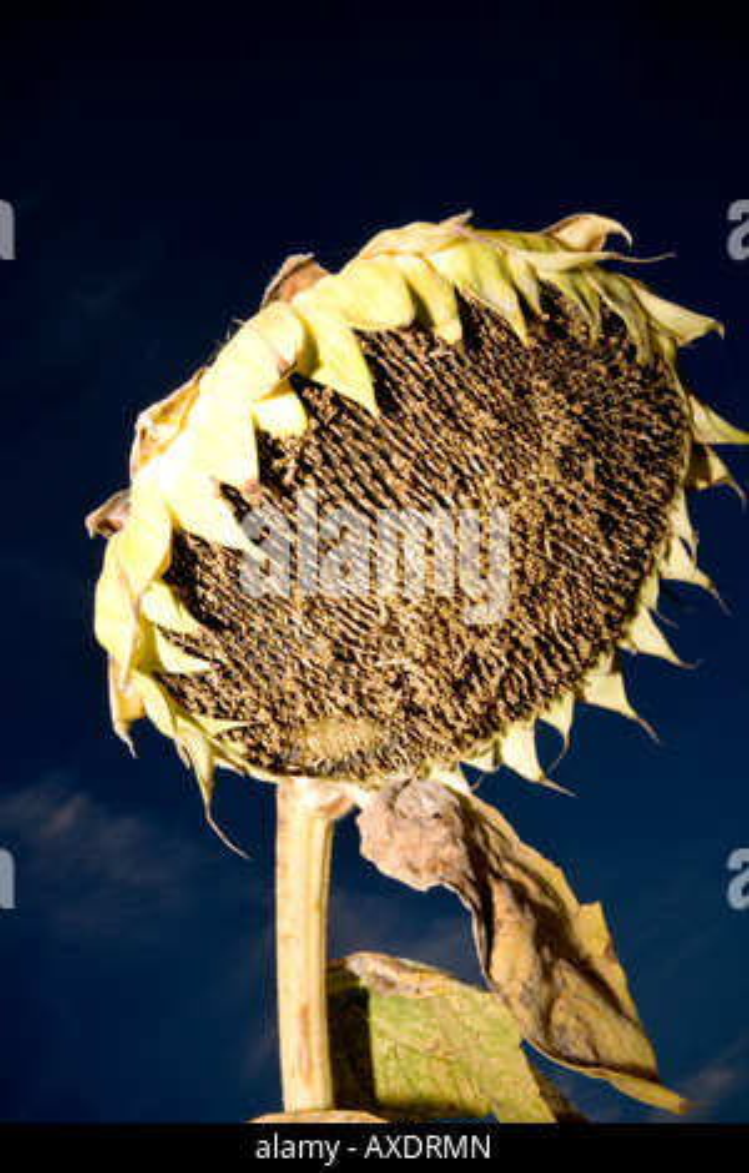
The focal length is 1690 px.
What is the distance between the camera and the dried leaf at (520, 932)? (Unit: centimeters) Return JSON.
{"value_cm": 56.7}
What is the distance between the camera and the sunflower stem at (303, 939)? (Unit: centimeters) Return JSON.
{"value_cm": 58.5}
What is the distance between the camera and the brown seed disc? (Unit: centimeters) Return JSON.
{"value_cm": 49.9}
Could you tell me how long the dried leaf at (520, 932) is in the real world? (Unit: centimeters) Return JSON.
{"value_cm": 14.7}
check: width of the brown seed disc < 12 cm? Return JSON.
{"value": false}
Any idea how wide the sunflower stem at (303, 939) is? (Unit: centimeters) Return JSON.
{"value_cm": 1.6}
